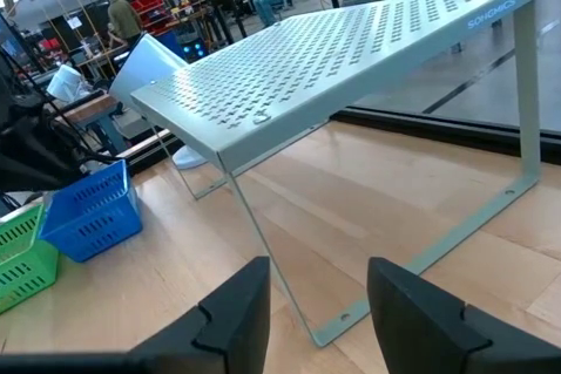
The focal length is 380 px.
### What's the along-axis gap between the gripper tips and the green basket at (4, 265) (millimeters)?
About 268 mm.

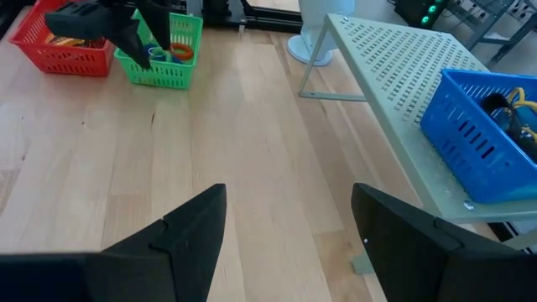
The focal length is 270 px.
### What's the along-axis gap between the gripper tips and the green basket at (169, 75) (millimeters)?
About 338 mm.

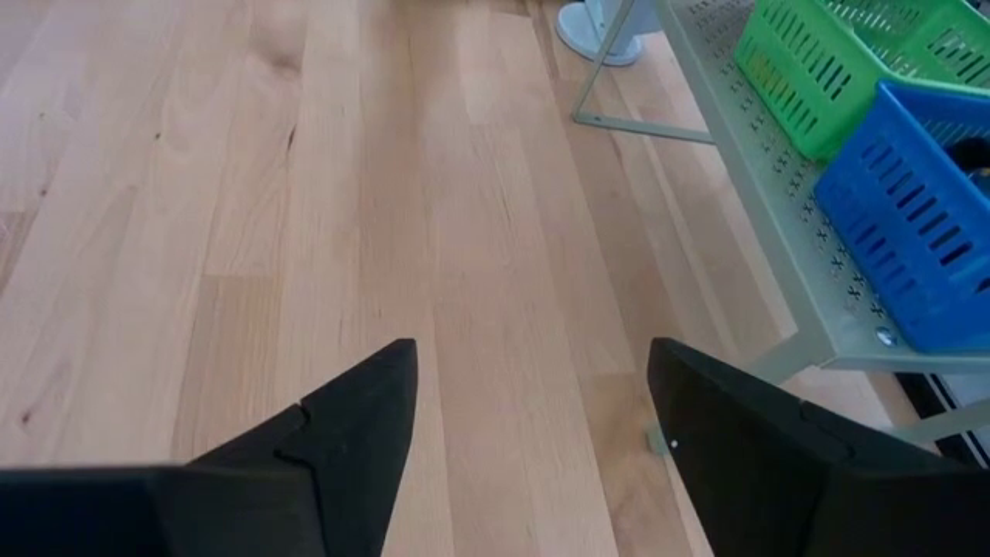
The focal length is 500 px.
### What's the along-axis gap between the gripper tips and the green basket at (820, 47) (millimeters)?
About 177 mm.

